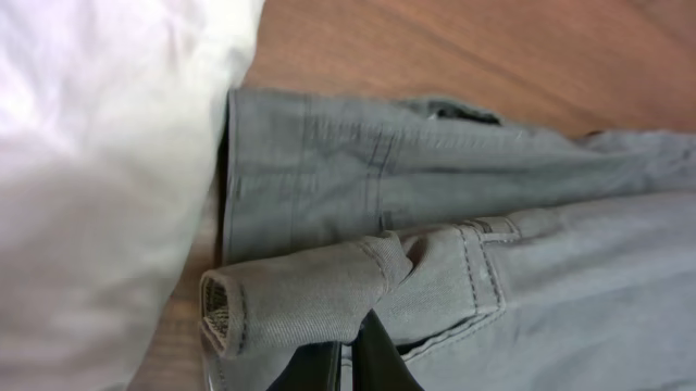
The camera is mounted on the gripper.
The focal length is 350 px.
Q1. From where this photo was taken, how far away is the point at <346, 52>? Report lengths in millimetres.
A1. around 236 millimetres

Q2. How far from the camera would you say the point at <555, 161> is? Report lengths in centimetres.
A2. around 29.4 centimetres

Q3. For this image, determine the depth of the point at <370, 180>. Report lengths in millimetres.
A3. around 229 millimetres

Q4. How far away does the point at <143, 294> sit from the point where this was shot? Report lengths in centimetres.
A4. around 14.1 centimetres

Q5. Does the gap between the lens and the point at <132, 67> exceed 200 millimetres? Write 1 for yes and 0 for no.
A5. 0

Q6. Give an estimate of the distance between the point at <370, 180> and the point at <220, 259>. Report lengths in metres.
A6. around 0.102 metres

